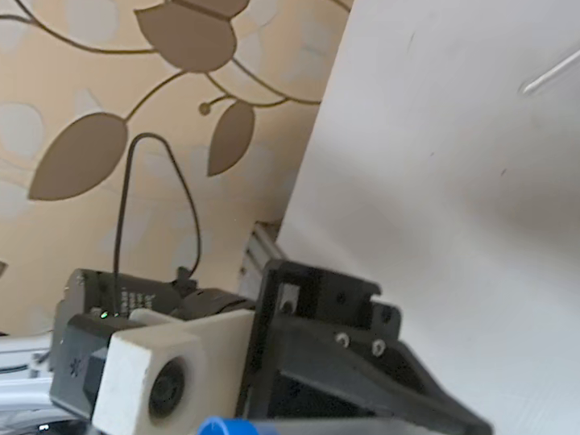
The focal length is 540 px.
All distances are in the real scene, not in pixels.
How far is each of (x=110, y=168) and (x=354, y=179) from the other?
320mm

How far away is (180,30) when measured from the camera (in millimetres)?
665

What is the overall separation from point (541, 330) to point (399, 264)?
15.3cm

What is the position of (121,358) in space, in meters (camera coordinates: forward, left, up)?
(0.194, 0.061, -0.046)

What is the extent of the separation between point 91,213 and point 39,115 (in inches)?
5.46

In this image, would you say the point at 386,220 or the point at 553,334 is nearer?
the point at 553,334

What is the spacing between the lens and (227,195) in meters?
0.773

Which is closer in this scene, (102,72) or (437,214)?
(437,214)

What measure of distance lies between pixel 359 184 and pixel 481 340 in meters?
0.223

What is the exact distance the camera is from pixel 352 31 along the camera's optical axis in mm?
672

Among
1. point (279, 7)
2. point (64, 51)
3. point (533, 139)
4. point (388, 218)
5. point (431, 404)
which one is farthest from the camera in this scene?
point (279, 7)

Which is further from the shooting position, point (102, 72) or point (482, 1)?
point (102, 72)

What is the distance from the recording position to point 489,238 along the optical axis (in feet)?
1.439

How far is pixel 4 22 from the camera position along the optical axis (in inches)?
23.20

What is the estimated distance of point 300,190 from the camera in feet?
2.332

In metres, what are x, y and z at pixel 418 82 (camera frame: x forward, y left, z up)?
(0.542, -0.127, 0.127)

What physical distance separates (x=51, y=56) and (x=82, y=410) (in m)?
0.530

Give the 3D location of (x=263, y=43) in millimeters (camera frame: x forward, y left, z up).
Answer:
(710, 35, 219)

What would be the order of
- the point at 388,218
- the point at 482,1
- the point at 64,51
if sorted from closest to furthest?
the point at 482,1 → the point at 388,218 → the point at 64,51

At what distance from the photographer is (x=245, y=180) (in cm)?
77.5

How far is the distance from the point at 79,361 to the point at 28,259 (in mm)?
570

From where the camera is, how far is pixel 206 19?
0.671 m

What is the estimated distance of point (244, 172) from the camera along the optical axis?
77.0 centimetres
